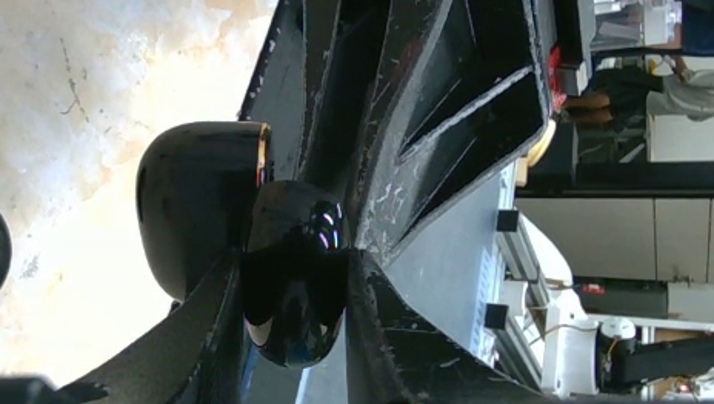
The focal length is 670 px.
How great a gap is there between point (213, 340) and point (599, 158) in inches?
186.57

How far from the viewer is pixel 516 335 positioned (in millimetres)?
837

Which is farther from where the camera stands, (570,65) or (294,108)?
(294,108)

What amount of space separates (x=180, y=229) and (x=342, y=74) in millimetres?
66

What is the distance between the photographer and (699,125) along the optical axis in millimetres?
4502

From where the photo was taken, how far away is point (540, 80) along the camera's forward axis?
19.3cm

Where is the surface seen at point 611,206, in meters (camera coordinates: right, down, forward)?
(1.597, 0.024, 4.356)

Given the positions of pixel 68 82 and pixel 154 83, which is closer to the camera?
pixel 68 82

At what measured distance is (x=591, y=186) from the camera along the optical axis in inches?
171.83

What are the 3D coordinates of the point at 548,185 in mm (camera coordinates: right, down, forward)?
(1137, -106, 4100)

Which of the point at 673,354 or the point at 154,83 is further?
the point at 673,354

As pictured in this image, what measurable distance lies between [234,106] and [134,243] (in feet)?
0.322

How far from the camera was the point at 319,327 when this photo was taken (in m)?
0.134

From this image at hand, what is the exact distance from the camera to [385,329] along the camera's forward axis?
0.337ft

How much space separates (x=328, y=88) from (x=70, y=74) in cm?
11.6

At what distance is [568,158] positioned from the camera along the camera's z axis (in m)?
4.046

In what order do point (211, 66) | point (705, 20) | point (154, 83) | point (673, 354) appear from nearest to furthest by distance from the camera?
point (154, 83) < point (211, 66) < point (673, 354) < point (705, 20)

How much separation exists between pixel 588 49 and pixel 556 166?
4.042 metres

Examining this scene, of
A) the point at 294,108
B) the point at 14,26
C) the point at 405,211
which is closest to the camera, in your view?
the point at 405,211

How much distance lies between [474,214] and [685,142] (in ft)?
13.847

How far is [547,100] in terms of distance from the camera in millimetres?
200

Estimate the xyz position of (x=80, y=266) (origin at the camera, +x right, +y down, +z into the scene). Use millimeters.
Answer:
(-104, 24, 243)

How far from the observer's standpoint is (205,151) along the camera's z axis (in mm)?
138
